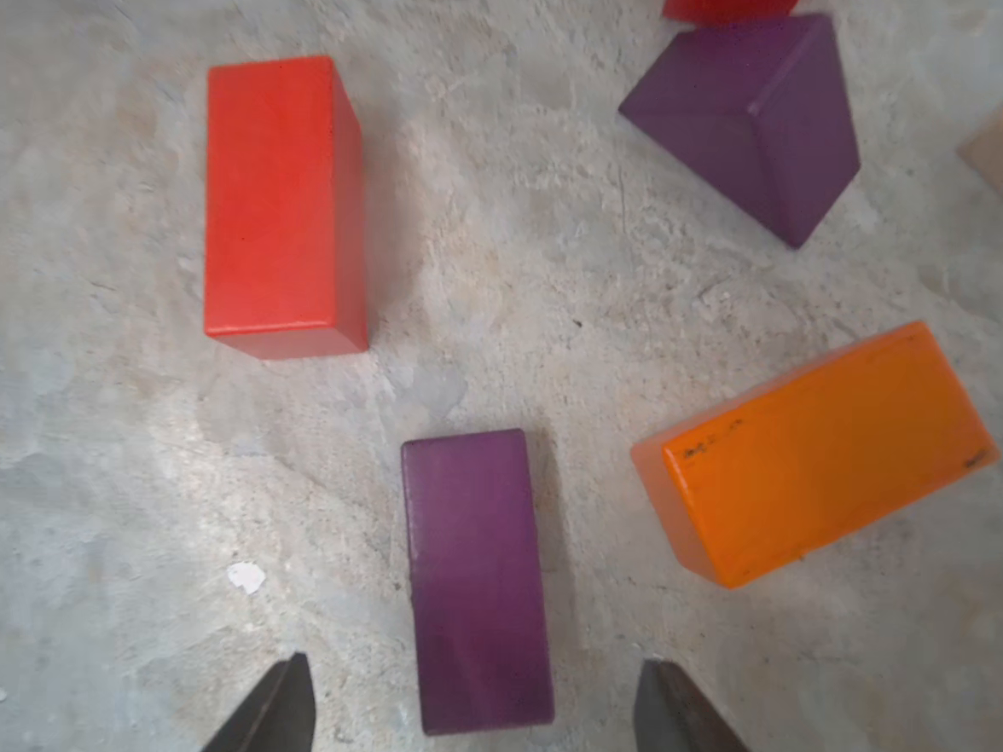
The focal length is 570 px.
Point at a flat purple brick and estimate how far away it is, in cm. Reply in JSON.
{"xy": [477, 580], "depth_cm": 12.6}
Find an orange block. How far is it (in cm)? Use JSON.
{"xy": [822, 452], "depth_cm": 11.2}
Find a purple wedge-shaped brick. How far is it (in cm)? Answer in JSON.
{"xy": [756, 119], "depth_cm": 12.5}
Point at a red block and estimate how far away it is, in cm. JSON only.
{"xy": [281, 209], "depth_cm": 12.6}
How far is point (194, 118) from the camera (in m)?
0.163
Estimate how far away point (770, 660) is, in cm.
13.4
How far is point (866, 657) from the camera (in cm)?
13.3
